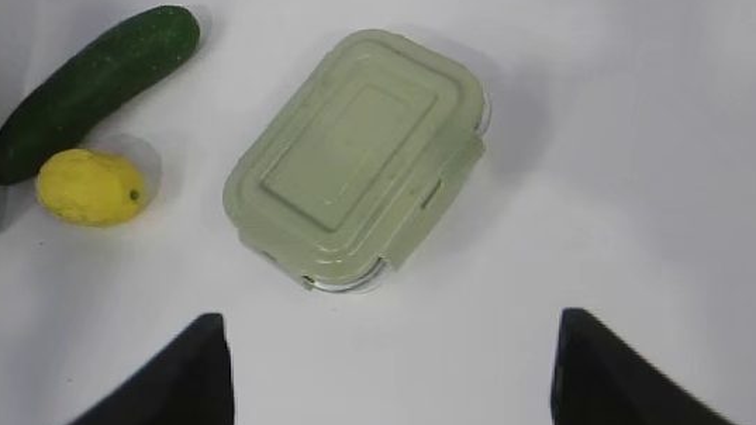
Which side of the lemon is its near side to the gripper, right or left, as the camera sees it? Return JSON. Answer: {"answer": "right"}
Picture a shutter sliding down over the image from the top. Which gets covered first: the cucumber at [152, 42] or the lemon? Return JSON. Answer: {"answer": "the cucumber"}
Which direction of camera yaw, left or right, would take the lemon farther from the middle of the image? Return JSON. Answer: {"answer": "right"}
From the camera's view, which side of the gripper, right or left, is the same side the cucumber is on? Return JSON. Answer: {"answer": "left"}
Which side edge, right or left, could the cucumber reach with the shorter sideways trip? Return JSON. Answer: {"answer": "left"}
